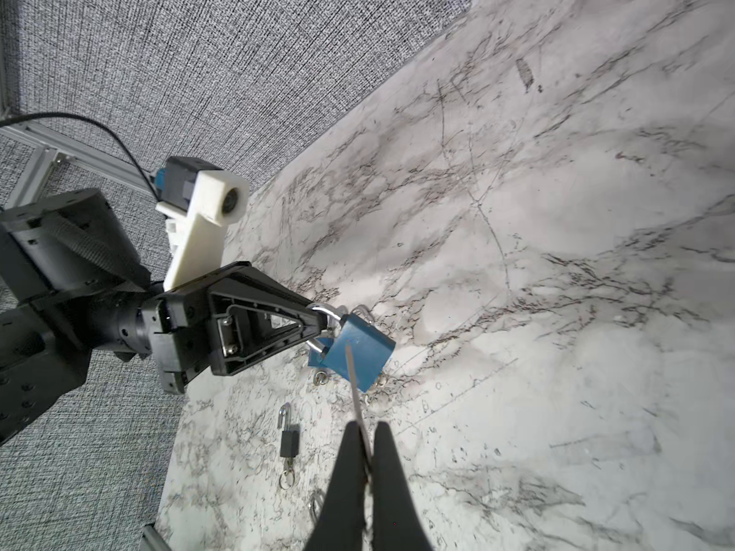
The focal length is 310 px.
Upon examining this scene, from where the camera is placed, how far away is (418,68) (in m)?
0.429

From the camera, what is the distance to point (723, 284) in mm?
170

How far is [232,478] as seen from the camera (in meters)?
0.492

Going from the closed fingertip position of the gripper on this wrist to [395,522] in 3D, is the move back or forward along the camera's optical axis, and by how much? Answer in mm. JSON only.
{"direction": "back", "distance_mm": 35}

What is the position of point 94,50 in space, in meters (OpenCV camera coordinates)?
(-0.470, -0.363, 0.524)

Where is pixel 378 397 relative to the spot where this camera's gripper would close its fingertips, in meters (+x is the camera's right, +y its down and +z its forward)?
(0.011, 0.072, 0.231)

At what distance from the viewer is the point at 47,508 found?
61.9 cm

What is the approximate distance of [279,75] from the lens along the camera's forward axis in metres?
0.543

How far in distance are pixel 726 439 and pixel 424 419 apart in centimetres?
18.7

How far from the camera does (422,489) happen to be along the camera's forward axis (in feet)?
0.875

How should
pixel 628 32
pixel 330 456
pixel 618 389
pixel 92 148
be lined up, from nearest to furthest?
pixel 618 389 < pixel 628 32 < pixel 330 456 < pixel 92 148

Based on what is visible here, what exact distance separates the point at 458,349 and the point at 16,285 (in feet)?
1.058

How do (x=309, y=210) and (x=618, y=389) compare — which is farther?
(x=309, y=210)

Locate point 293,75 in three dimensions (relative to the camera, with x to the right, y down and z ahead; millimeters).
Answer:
(-132, -335, 542)

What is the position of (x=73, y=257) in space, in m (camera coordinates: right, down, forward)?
(-0.199, -0.012, 0.212)

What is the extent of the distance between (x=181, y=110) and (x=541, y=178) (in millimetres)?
694

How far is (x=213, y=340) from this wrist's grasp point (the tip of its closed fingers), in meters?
0.168

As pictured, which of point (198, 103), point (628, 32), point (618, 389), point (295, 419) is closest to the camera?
point (618, 389)

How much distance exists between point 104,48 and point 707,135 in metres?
0.795

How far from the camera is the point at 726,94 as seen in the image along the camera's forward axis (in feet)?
0.617

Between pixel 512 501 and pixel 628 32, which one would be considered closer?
pixel 512 501

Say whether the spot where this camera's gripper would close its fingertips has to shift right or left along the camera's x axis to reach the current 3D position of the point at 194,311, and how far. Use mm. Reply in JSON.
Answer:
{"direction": "left", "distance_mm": 114}

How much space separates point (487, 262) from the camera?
27.7 centimetres

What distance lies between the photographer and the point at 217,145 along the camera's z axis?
2.361 feet

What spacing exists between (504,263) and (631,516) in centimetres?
16.6

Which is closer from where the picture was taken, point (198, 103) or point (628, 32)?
point (628, 32)

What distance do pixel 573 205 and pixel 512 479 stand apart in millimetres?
196
